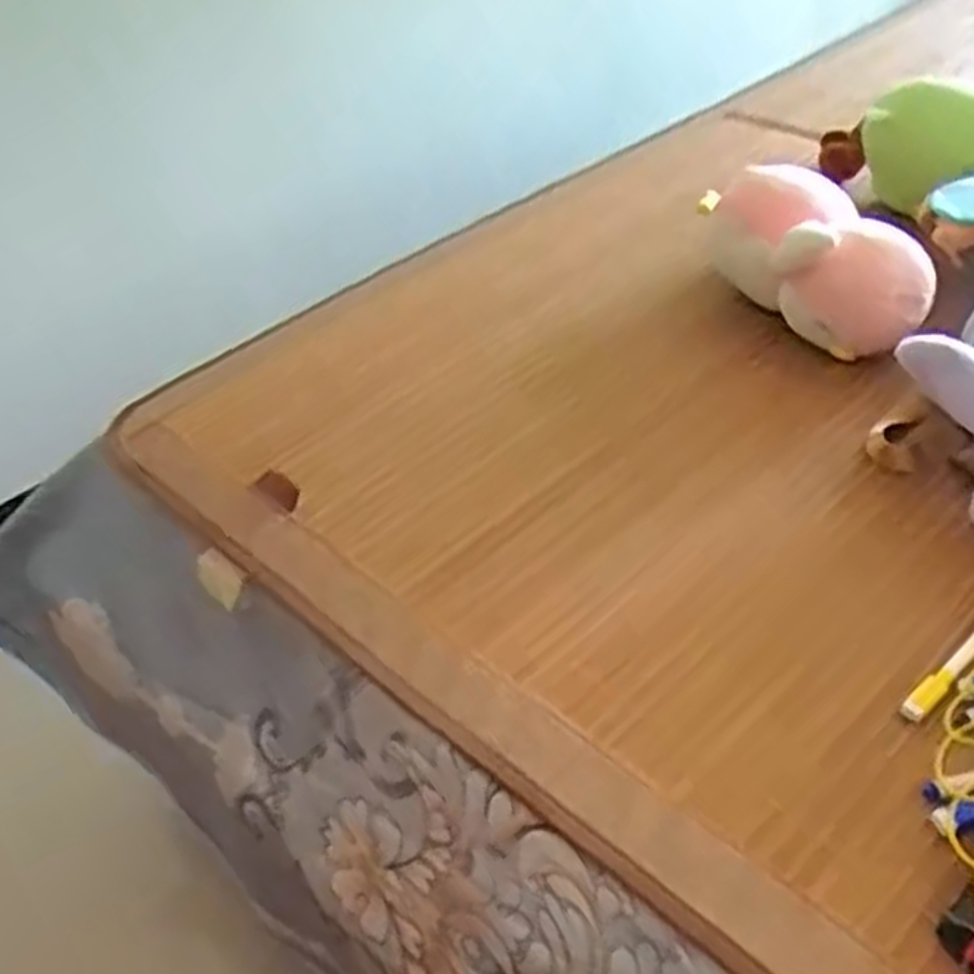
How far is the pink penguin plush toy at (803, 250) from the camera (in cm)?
87.4
